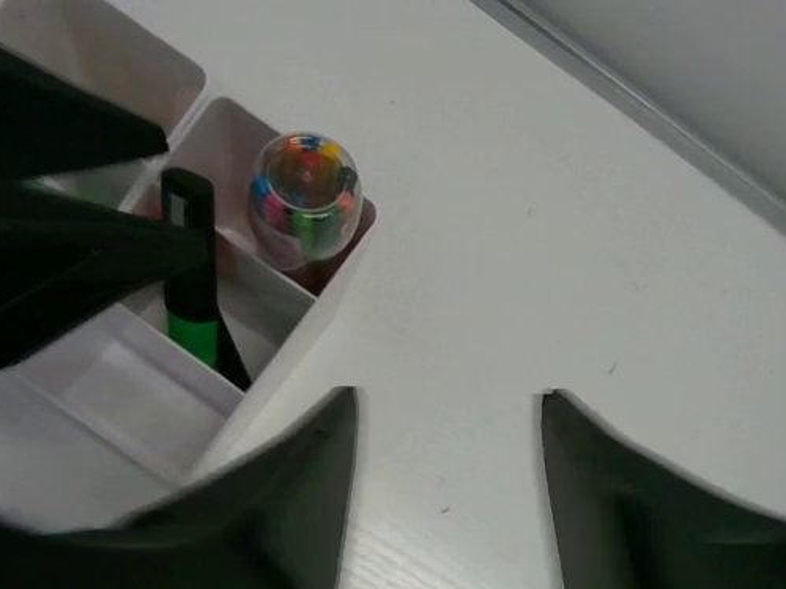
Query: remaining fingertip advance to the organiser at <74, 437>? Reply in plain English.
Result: Depth-wise, along the approach, the organiser at <74, 437> lies in front of the fingers by 3.5 inches.
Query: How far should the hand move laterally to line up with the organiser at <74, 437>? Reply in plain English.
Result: The off-center distance of the organiser at <74, 437> from the gripper centerline is 8.2 inches left.
